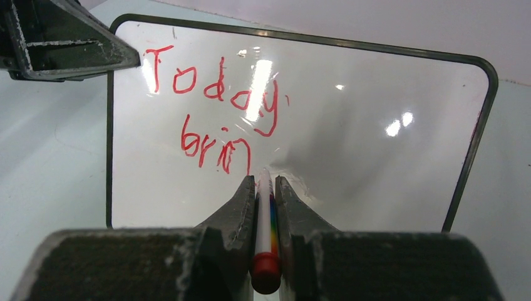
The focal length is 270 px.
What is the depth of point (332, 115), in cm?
20.5
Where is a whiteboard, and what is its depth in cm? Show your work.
Position in the image: (356, 115)
Edge pixels: (108, 121), (483, 126)
Span in pixels = √((483 − 108)² + (126 − 121)²) = 375 px
Actual span ≈ 29.8 cm
Depth = focal length × actual span ÷ span in pixels = 270 × 29.8 ÷ 375 = 21.5 cm
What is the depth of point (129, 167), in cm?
24.4
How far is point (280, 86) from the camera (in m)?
0.208
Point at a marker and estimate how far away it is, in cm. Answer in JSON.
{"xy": [266, 273], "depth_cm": 7.5}
